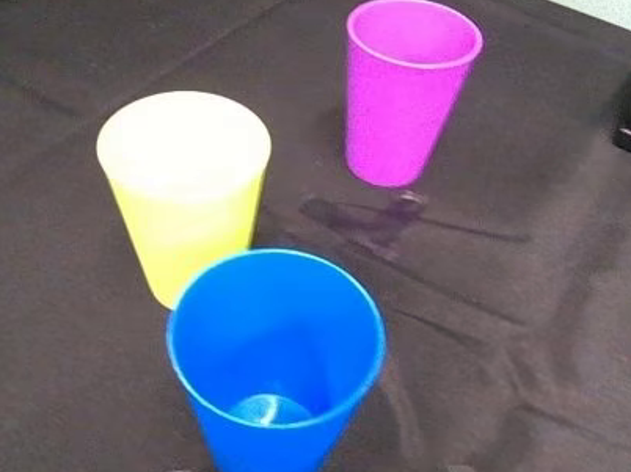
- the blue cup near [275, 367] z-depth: 0.241 meters
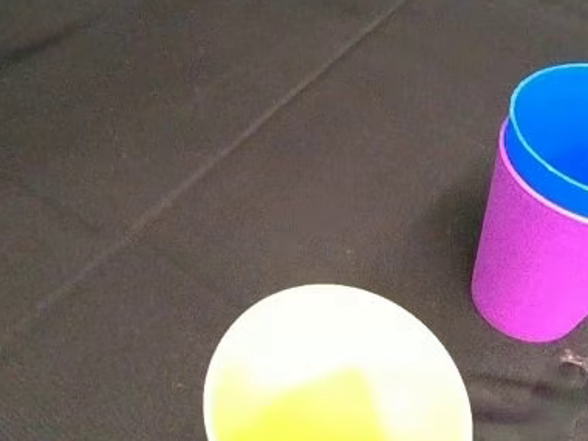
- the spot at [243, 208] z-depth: 0.289 meters
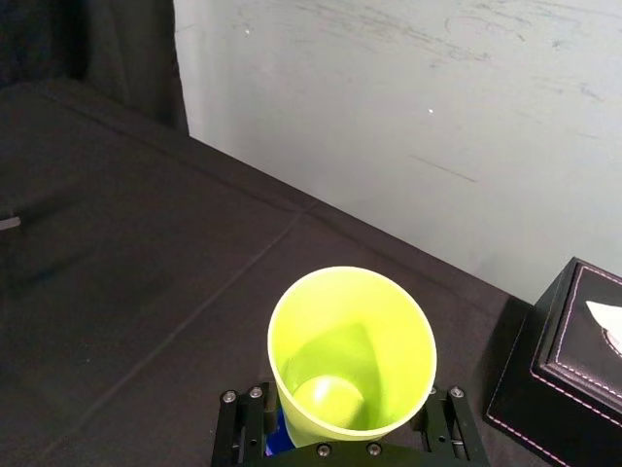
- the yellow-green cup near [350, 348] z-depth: 0.179 meters
